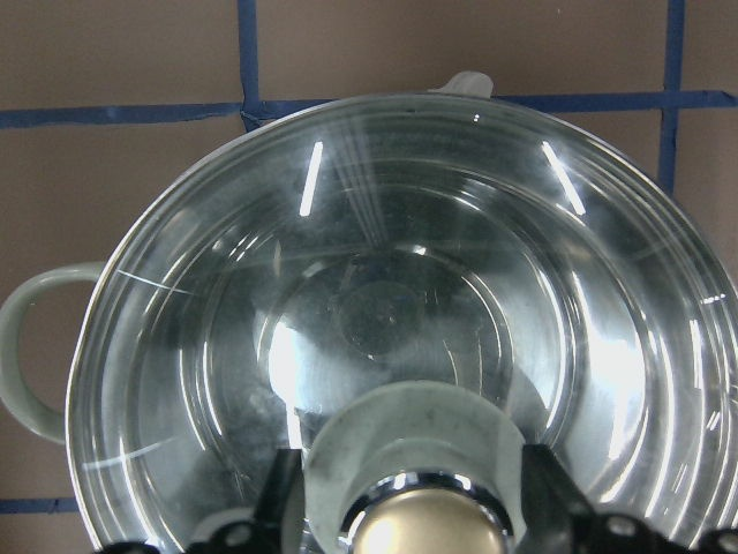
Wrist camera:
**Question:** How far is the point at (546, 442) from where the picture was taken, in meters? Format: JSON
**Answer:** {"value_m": 0.282}

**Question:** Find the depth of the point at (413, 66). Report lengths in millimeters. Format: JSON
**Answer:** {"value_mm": 300}

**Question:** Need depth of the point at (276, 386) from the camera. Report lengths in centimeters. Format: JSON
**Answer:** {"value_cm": 28.3}

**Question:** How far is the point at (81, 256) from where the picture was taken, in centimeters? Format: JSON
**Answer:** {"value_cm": 31.4}

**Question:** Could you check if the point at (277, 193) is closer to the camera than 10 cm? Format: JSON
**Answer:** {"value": false}

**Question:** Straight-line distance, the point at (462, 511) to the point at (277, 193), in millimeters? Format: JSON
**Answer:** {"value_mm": 126}

